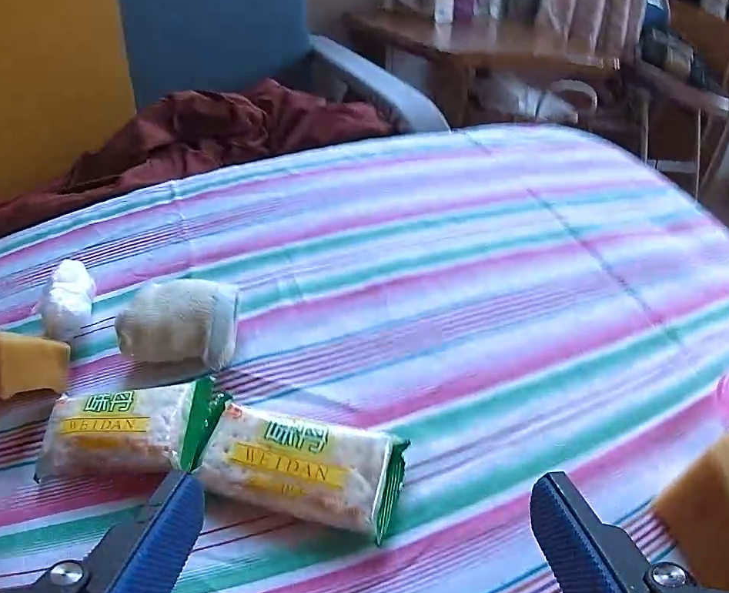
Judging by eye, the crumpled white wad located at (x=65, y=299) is 277 mm from the camera.
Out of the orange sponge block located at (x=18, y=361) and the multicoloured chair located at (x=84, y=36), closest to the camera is the orange sponge block.
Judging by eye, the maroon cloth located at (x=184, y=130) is 575 mm from the camera.
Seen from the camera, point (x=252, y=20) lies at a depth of 813 mm.
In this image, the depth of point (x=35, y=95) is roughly 699 mm.
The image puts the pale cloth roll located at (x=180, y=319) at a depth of 261 mm.
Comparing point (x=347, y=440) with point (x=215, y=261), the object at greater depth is point (x=215, y=261).
